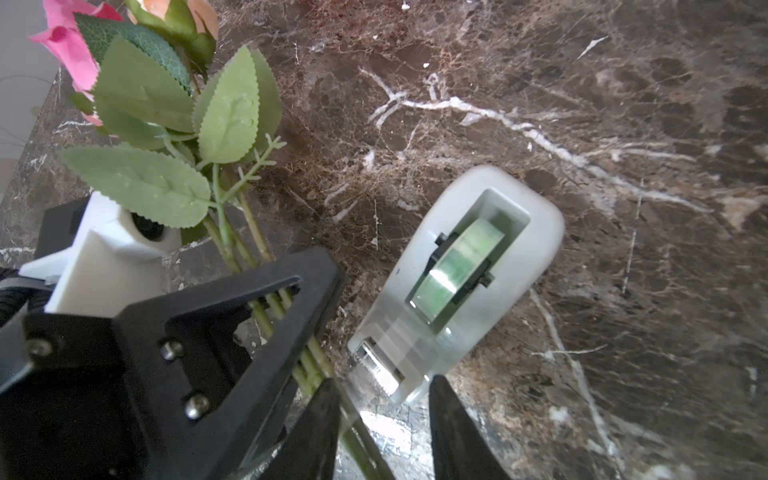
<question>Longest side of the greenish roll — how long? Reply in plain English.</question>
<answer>In real life, the greenish roll is about 1.8 inches long.</answer>
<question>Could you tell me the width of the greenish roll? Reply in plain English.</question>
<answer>The span of the greenish roll from edge to edge is 0.5 inches.</answer>
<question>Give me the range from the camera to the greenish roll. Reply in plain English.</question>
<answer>The greenish roll lies at roughly 4.2 inches from the camera.</answer>
